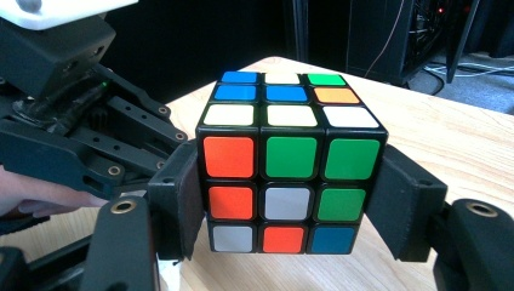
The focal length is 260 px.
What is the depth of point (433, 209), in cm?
6.7
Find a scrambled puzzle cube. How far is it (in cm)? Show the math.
Pixel: (291, 135)
Endpoints: (198, 161), (378, 164)
Span in the image = √((378 - 198)² + (164 - 161)²) = 180 px
True span ≈ 5.6 cm
Depth = focal length × true span / span in the image = 260 × 5.6 / 180 = 8.1 cm
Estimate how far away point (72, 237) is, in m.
0.26
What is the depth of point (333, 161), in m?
0.08
